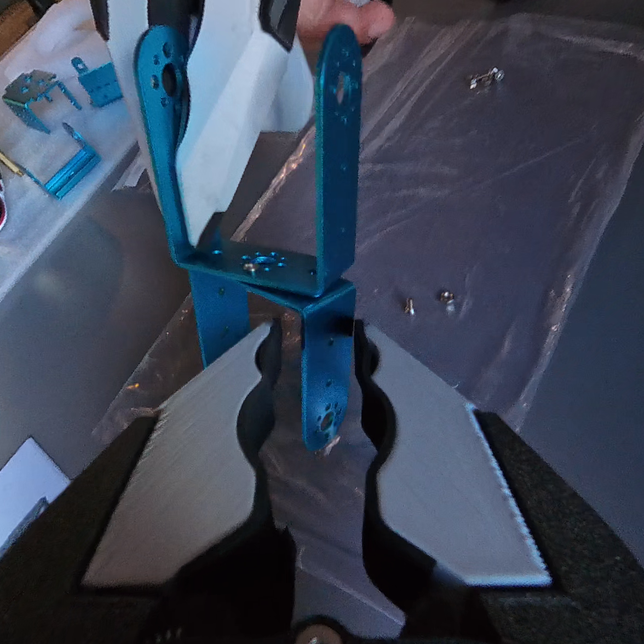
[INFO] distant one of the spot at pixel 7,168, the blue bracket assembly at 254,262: the spot at pixel 7,168
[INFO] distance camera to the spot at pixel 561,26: 263 millimetres
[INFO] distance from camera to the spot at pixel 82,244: 294 millimetres
